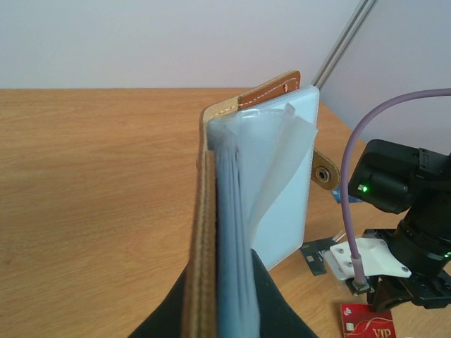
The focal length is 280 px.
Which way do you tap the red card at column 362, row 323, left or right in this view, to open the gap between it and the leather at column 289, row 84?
right
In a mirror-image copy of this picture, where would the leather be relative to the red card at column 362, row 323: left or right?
right
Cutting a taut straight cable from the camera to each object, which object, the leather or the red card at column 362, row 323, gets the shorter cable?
the leather
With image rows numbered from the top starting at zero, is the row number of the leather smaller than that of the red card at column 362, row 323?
yes
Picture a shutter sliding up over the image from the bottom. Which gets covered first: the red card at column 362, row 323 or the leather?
the red card
